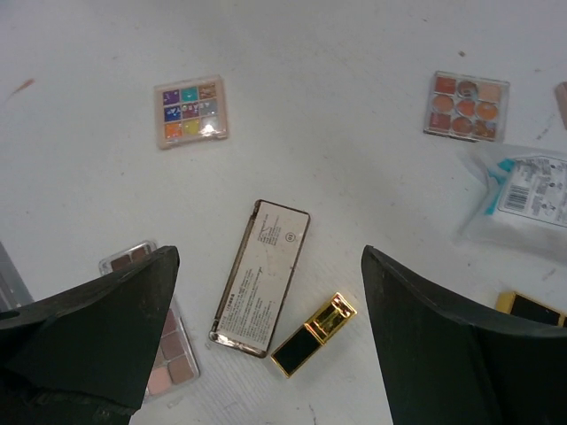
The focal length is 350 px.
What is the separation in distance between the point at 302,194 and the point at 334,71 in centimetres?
13.9

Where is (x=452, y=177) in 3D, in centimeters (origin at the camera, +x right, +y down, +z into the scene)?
(15.6, -3.7, 31.9)

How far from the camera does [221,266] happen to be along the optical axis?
1.034ft

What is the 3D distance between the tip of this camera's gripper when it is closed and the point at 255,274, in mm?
156

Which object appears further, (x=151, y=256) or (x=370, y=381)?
(x=370, y=381)

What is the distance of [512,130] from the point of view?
32.5cm

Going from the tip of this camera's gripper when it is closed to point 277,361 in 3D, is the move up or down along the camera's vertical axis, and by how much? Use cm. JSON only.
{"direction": "down", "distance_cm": 9.5}

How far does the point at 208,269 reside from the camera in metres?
0.315

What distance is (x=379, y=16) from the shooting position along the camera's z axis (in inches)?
14.71

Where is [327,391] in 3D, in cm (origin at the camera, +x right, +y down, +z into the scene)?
(3.5, 14.1, 27.9)

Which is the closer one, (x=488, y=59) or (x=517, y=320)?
(x=517, y=320)

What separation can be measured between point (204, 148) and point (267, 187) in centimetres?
7.8

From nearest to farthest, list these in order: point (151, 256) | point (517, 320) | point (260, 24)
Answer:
point (517, 320)
point (151, 256)
point (260, 24)

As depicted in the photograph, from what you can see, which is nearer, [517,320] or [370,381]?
[517,320]

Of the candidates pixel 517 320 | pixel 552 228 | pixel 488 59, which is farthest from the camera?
pixel 488 59

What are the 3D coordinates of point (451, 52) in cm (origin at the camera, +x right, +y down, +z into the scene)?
(17.3, -17.0, 35.4)

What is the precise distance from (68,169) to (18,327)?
345 mm

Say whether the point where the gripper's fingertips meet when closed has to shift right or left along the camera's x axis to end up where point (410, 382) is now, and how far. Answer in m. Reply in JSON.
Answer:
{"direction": "right", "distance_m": 0.042}

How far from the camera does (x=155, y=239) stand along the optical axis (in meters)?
0.327

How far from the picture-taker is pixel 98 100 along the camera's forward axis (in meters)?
0.375

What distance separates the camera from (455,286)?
0.962 feet

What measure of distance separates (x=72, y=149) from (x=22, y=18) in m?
0.202

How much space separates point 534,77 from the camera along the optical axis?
33.9 centimetres

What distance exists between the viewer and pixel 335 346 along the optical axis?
11.34 inches

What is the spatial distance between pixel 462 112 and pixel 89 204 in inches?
14.80

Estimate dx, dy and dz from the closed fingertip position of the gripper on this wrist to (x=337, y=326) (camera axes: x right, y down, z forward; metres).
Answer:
(0.048, 0.069, 0.123)

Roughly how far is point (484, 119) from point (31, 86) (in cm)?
48.3
